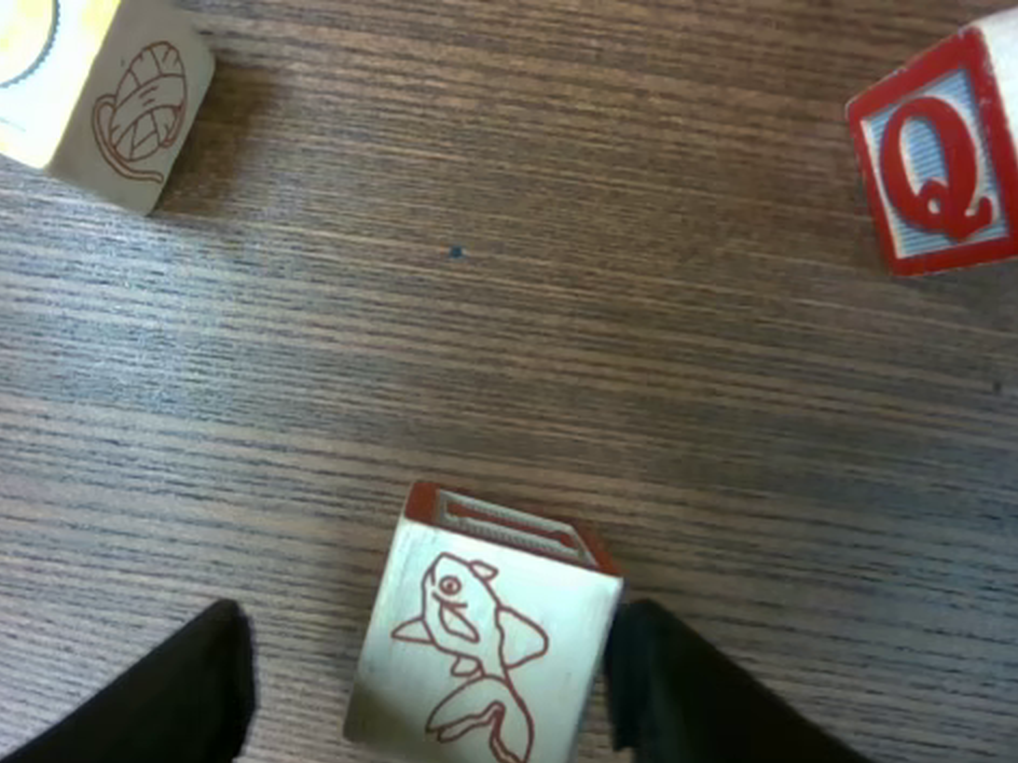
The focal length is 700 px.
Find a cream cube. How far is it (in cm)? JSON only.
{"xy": [499, 593], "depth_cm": 9.1}
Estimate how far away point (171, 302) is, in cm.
12.2
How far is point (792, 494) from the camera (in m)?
0.120
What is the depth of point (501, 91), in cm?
11.9
